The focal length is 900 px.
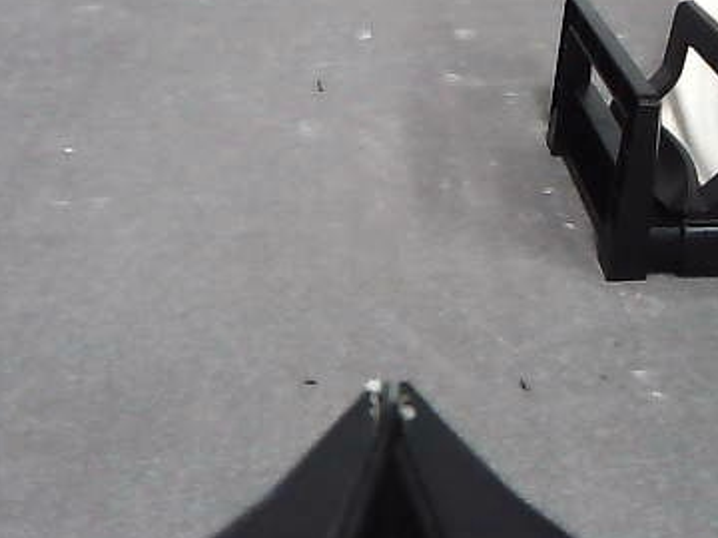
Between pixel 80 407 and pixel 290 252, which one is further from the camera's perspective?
pixel 290 252

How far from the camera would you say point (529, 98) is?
0.50 m

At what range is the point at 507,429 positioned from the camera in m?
0.29

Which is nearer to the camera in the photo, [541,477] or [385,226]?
[541,477]

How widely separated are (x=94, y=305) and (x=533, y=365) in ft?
0.53

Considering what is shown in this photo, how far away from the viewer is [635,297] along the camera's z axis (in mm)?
348

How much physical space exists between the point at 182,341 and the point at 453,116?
21.7 cm

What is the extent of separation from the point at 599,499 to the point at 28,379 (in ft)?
0.62

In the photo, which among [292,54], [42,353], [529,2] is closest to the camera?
[42,353]

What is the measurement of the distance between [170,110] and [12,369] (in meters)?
0.20

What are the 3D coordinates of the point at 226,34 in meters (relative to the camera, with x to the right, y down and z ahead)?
(-0.084, -0.148, 0.570)

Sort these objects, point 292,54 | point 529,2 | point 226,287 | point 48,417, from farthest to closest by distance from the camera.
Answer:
point 529,2 > point 292,54 > point 226,287 > point 48,417

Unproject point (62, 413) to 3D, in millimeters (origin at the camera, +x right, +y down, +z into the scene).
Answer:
(-95, 46, 297)

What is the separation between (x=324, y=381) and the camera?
309 millimetres

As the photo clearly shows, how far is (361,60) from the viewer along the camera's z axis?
538mm

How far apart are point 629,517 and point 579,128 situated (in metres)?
0.20

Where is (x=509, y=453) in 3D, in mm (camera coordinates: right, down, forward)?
(47, 57, 282)

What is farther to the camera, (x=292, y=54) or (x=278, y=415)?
(x=292, y=54)

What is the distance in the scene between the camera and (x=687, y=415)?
0.971ft

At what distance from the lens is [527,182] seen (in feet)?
1.38

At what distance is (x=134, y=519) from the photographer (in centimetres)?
26.3

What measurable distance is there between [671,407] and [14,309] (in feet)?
0.77

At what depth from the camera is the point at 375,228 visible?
1.272 feet
